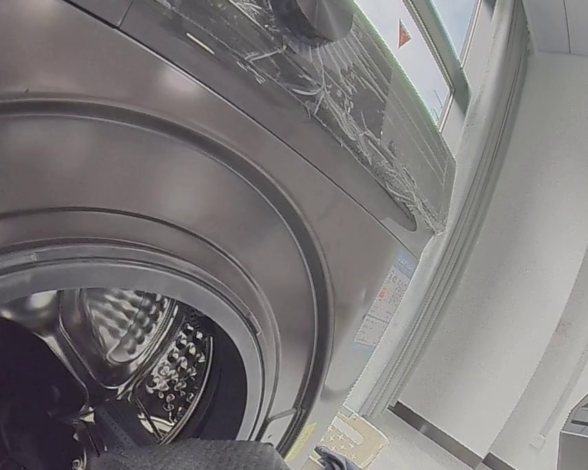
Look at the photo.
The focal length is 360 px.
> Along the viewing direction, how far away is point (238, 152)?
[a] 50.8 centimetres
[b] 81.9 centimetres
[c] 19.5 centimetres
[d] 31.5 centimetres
[c] 19.5 centimetres
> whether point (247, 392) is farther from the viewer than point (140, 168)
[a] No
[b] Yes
[b] Yes
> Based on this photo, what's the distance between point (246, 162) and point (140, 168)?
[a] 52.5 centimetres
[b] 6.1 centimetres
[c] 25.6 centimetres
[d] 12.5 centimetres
[b] 6.1 centimetres
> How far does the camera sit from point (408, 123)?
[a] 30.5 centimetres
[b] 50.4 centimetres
[a] 30.5 centimetres
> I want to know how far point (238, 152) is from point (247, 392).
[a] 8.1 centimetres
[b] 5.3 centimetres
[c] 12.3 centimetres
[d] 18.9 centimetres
[d] 18.9 centimetres
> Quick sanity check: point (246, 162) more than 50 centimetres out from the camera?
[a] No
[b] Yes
[a] No
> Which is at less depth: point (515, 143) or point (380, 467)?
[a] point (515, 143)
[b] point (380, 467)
[b] point (380, 467)
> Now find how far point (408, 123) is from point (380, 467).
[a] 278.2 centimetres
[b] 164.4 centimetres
[b] 164.4 centimetres
